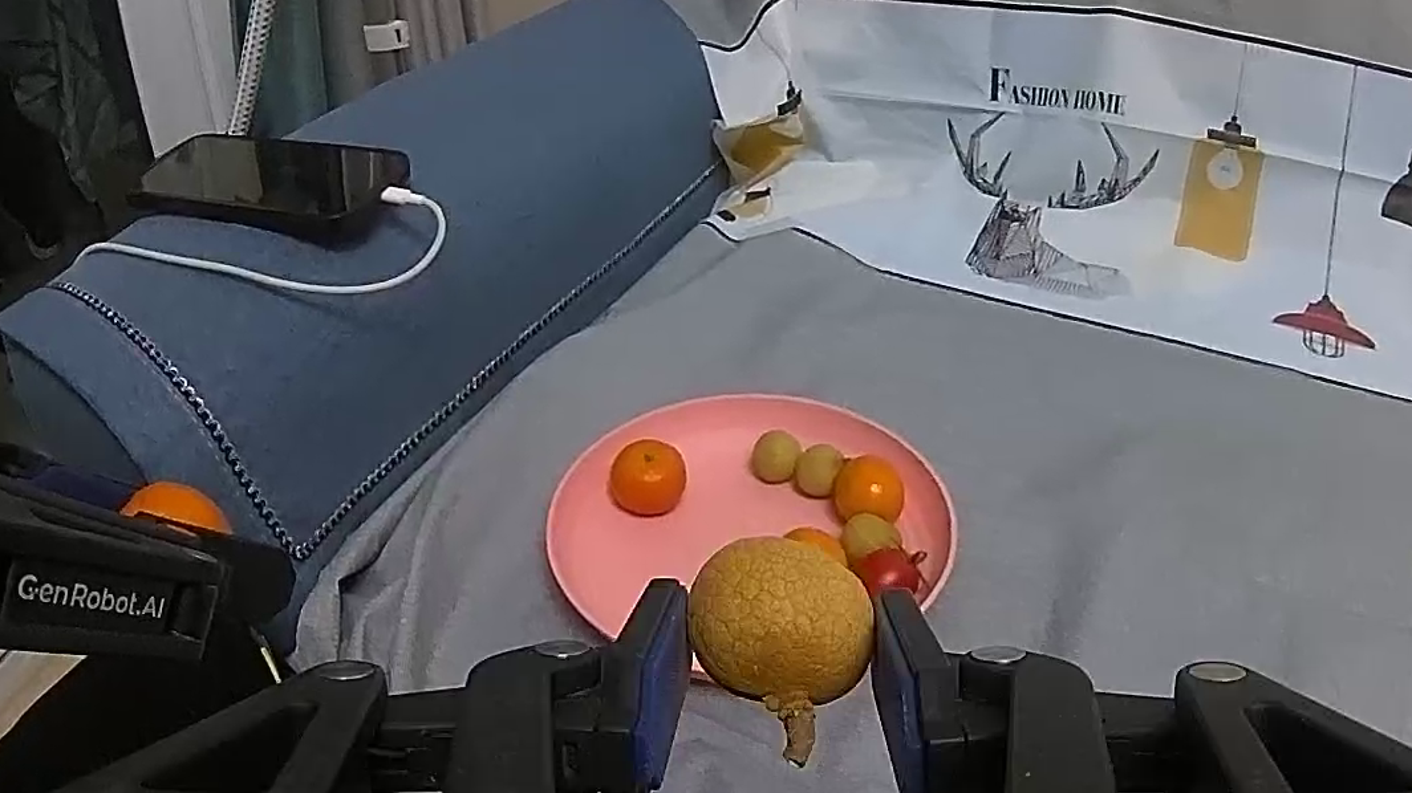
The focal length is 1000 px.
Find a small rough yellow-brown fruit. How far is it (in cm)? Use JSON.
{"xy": [780, 622], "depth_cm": 13.2}
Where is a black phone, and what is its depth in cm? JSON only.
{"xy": [316, 191], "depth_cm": 46.7}
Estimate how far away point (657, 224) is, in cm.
74.1
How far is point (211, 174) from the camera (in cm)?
48.0
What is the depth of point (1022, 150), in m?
0.799
